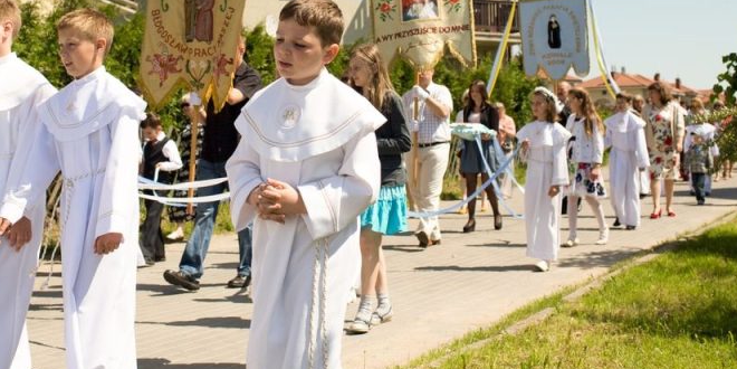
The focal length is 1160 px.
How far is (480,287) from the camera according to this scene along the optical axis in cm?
1014

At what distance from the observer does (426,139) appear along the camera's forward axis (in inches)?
555

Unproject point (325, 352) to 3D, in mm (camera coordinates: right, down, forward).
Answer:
(-161, 629, 4352)

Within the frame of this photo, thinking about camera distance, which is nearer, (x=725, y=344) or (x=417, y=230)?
(x=725, y=344)

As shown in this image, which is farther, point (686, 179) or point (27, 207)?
point (686, 179)

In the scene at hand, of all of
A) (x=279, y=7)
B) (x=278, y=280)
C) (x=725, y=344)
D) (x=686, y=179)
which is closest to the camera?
(x=278, y=280)

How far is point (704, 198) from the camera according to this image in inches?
789

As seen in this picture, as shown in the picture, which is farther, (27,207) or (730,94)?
(730,94)

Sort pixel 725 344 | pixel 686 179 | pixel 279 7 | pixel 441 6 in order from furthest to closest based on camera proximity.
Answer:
pixel 279 7
pixel 686 179
pixel 441 6
pixel 725 344

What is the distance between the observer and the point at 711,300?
8316 mm

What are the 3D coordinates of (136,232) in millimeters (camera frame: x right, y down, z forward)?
(-1097, 225, 5517)

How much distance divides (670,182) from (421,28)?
579 centimetres

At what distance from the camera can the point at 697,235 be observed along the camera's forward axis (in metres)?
13.5

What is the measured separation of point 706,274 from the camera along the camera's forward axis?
9.76 m

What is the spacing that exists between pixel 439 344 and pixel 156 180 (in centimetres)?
615

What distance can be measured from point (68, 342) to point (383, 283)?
3.37 meters

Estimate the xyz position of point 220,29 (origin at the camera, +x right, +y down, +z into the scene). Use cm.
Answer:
(-132, -138, 1033)

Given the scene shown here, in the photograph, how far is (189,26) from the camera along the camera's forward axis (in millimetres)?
10629

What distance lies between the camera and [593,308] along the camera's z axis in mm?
8108

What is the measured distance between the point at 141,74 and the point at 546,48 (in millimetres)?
9712

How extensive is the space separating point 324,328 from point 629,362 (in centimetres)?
252

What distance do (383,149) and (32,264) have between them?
276 centimetres

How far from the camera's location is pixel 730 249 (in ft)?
38.0
